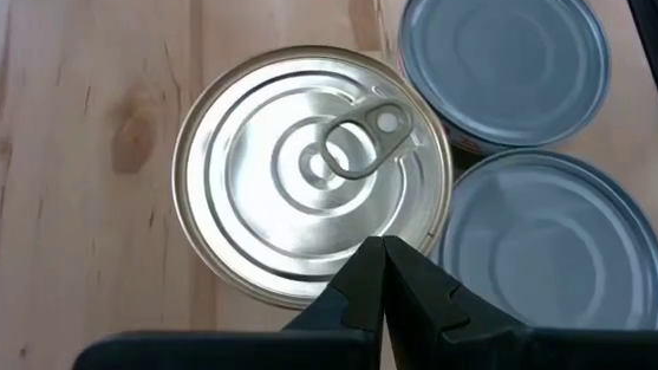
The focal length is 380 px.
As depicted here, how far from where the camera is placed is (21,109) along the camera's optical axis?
0.525ft

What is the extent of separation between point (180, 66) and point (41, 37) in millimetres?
60

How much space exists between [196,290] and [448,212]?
95 millimetres

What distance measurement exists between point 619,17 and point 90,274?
0.266 meters

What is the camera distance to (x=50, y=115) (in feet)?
0.525

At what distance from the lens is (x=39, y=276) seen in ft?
0.469

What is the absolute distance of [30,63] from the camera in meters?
0.166

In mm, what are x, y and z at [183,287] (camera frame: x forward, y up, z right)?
(144, -38, -53)

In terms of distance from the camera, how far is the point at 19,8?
173 mm

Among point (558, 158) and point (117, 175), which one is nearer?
point (558, 158)

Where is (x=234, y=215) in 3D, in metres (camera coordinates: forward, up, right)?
(0.112, -0.009, -0.027)

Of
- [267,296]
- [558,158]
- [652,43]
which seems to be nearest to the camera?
[267,296]

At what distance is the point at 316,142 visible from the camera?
118mm

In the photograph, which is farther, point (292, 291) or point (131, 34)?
point (131, 34)

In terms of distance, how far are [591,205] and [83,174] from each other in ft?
0.613

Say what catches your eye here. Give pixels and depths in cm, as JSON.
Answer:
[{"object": "pull-tab can", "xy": [314, 168], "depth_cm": 11.6}]

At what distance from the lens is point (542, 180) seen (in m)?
0.126

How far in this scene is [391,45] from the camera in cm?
17.5
